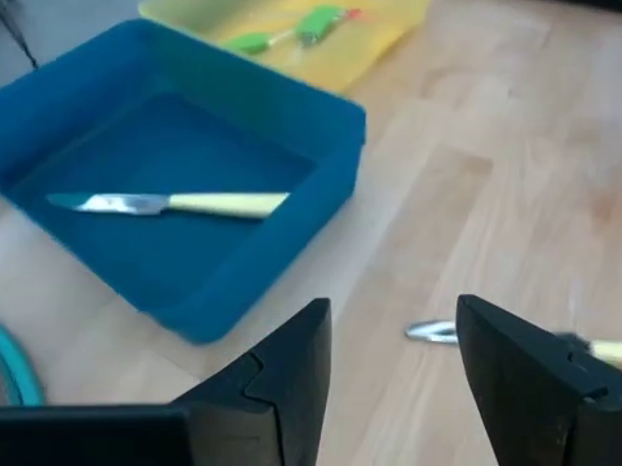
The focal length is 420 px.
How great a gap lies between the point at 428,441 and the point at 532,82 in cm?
33.7

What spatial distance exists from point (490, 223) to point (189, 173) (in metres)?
0.240

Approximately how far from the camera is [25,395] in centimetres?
25.0

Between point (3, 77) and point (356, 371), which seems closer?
point (356, 371)

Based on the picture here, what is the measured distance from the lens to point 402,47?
436 millimetres

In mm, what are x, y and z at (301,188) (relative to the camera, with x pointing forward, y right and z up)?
(246, -5, 26)

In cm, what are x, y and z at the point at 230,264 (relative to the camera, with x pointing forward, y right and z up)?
(22.6, -4.2, -1.7)

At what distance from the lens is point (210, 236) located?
0.316 m

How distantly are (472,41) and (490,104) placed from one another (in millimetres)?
106

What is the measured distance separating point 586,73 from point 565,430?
1.430 ft

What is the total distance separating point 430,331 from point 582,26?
1.309ft

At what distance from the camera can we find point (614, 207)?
288mm

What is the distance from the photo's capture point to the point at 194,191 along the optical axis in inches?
13.53

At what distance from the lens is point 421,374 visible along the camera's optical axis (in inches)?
9.28

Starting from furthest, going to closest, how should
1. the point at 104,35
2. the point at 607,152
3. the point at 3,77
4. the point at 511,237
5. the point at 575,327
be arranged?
the point at 3,77 > the point at 104,35 > the point at 607,152 > the point at 511,237 > the point at 575,327

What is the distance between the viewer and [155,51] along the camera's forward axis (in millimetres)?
396

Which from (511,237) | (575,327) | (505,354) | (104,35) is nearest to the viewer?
(505,354)

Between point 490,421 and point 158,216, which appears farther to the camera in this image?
point 158,216

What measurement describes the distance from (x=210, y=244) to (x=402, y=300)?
0.142 metres

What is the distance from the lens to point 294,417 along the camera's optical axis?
0.221ft

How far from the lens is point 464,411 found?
0.221m

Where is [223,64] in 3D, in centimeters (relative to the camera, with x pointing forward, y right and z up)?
(34.5, -6.9, 13.5)

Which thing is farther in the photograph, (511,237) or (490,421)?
(511,237)
